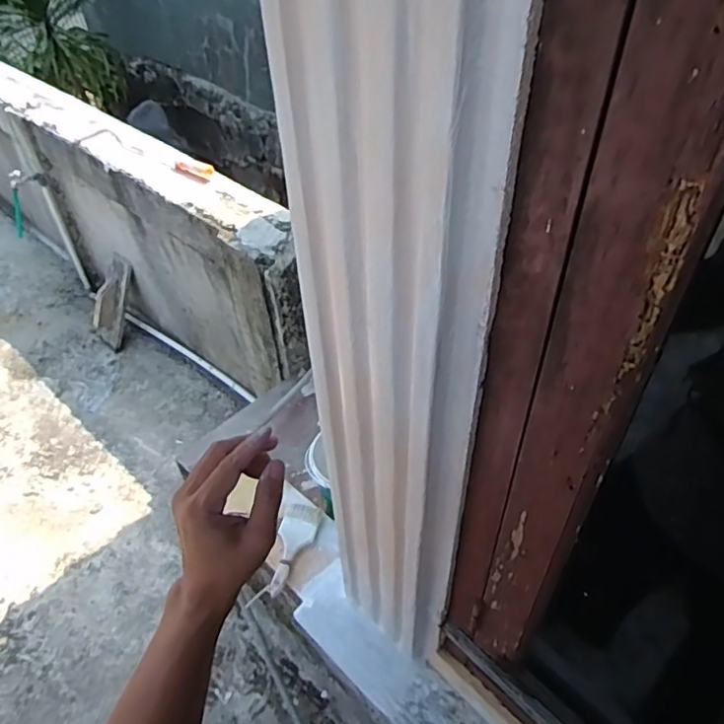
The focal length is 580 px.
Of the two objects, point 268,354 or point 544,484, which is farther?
point 268,354

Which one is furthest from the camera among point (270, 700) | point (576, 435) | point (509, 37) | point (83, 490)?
point (83, 490)

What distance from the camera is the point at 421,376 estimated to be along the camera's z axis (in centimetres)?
50.3

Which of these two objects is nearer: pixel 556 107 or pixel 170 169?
pixel 556 107

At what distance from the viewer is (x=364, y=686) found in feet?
3.21

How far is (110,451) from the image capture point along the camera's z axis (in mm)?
2019

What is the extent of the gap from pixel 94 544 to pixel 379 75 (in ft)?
5.95

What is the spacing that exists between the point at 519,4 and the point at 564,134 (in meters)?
0.07

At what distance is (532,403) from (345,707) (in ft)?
4.16

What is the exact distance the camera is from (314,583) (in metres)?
1.13

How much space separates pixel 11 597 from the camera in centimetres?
170.5

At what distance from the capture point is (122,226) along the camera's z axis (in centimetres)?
206.5

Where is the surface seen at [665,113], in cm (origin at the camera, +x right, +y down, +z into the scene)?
(15.1, -12.3, 28.7)

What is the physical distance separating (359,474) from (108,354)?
1.97 metres

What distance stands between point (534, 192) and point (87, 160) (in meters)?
1.92

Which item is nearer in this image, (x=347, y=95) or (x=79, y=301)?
(x=347, y=95)

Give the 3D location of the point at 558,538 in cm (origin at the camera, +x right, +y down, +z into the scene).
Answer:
(18.7, 16.7, 54.8)

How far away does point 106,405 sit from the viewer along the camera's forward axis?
2.19m

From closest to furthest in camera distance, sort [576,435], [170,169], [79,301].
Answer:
[576,435] < [170,169] < [79,301]

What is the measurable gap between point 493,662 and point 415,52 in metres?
0.78

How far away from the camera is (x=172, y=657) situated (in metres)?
0.43

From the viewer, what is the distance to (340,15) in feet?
1.21

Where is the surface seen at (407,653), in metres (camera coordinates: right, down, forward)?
(0.077, 0.488, 0.969)
